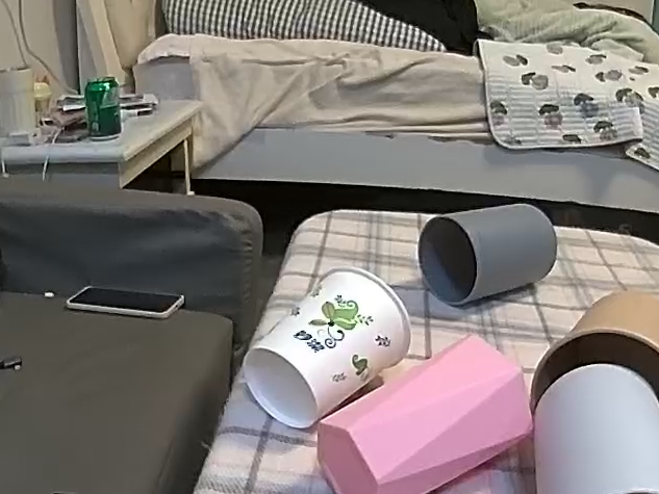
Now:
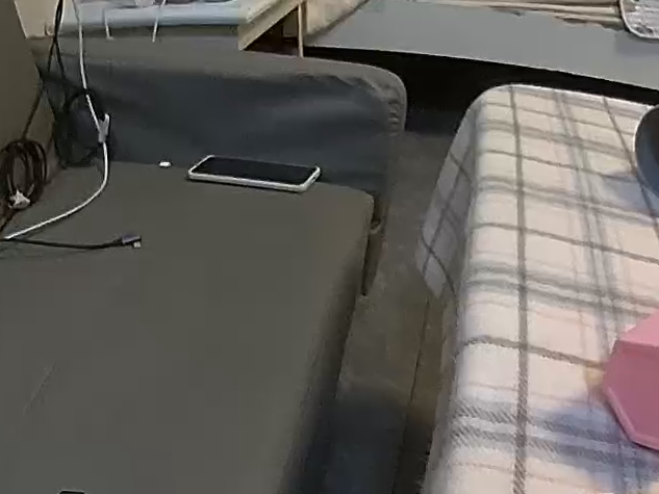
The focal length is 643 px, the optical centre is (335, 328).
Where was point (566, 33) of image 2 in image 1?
[437, 151]
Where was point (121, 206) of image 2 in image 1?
[4, 333]
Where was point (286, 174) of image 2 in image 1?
[152, 302]
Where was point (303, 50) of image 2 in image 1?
[189, 182]
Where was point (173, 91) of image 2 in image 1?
[54, 226]
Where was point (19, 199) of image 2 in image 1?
out of view
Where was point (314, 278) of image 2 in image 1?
[168, 395]
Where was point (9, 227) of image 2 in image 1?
out of view
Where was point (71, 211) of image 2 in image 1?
out of view
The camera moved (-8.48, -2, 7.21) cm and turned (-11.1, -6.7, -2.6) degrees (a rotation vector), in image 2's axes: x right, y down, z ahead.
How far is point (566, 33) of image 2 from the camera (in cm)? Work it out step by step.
Match in image 1: (437, 151)
Lens distortion: too large to triangulate
Depth by eye ~ 129.0 cm
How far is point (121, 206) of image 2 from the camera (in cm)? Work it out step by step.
Match in image 1: (4, 333)
Lens distortion: too large to triangulate
Depth by eye ~ 77.0 cm
